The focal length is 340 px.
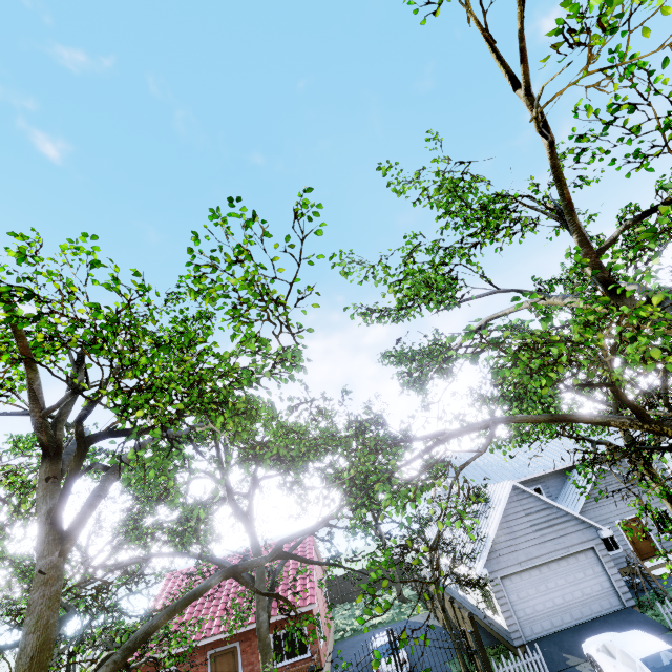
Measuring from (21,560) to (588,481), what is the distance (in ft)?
63.7

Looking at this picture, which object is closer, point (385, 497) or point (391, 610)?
point (385, 497)

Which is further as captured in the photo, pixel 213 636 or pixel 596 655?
pixel 213 636

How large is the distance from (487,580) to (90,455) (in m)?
18.6

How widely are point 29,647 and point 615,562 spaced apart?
27.8 m

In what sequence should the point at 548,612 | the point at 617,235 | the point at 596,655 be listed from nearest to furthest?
1. the point at 617,235
2. the point at 596,655
3. the point at 548,612

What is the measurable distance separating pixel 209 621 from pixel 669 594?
75.9 feet

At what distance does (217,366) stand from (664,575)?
1320cm

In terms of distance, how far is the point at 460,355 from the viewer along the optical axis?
469 centimetres

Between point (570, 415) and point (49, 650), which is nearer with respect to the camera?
point (49, 650)

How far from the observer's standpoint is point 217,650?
59.0ft

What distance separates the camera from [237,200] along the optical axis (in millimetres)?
5016

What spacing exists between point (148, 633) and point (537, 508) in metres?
18.3

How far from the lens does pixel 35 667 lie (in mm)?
4652

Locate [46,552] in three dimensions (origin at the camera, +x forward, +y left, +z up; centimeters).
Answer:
(546, 470, -352)

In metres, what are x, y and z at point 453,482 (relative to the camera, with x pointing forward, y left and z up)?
(6.29, -2.19, -2.74)

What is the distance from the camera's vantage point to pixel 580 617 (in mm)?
15328

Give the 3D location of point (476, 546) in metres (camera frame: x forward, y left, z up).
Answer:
(17.58, -7.33, -11.01)

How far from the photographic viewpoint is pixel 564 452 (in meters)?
26.6

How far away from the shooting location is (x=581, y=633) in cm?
1452

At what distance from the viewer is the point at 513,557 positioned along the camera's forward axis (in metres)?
16.4

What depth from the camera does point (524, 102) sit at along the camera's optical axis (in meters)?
6.02

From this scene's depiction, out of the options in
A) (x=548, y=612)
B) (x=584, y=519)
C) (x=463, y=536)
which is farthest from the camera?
(x=463, y=536)
